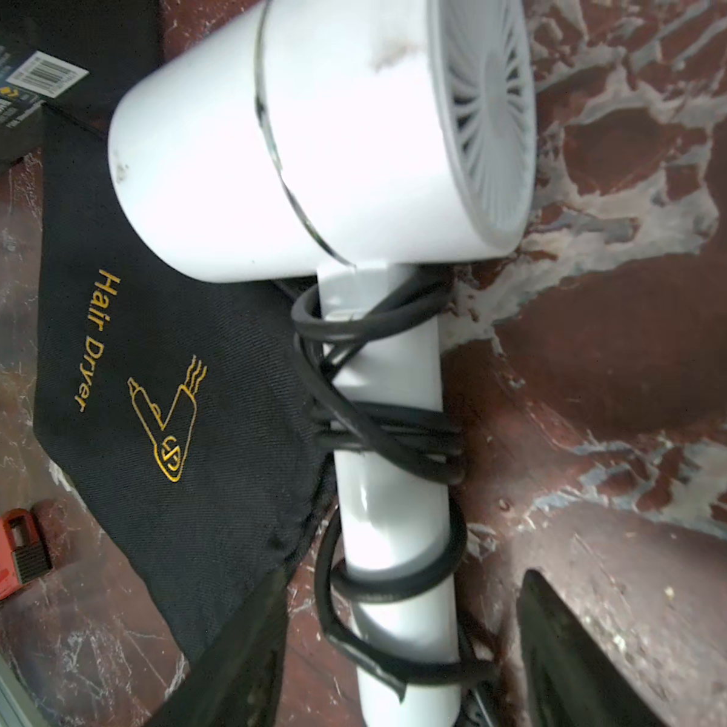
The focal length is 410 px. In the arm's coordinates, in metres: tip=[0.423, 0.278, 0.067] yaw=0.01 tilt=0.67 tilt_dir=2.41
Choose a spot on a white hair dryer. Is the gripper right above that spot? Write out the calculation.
White hair dryer: pixel (326, 145)
Spot straight below the gripper: (444, 547)
Gap right in the image ≈ -0.009 m
Gap up in the image ≈ 0.091 m
Image right, in the arm's axes = (cos(yaw), sin(yaw)) = (cos(0.01), sin(0.01)) = (1.000, 0.010)
Image up, in the arm's axes = (-sin(yaw), cos(yaw)) = (-0.010, 1.000)
Move = gap right * image right + gap up * image up = -0.009 * (1.000, 0.010) + 0.091 * (-0.010, 1.000) = (-0.010, 0.091) m
New position = tip + move = (0.423, 0.278) + (-0.010, 0.091) = (0.413, 0.369) m
Distance to move = sqrt((-0.010)^2 + 0.091^2) = 0.092 m
Lined up (within 0.02 m)? 0.092 >= 0.02, so no
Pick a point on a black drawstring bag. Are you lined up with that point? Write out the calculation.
Black drawstring bag: pixel (172, 425)
Spot straight below the gripper: (444, 547)
Gap right in the image ≈ -0.175 m
Gap up in the image ≈ 0.011 m
Image right, in the arm's axes = (cos(yaw), sin(yaw)) = (cos(0.01), sin(0.01)) = (1.000, 0.010)
Image up, in the arm's axes = (-sin(yaw), cos(yaw)) = (-0.010, 1.000)
Move = gap right * image right + gap up * image up = -0.175 * (1.000, 0.010) + 0.011 * (-0.010, 1.000) = (-0.175, 0.009) m
New position = tip + move = (0.423, 0.278) + (-0.175, 0.009) = (0.248, 0.287) m
Distance to move = sqrt((-0.175)^2 + 0.009^2) = 0.175 m
Lined up (within 0.02 m)? 0.175 >= 0.02, so no
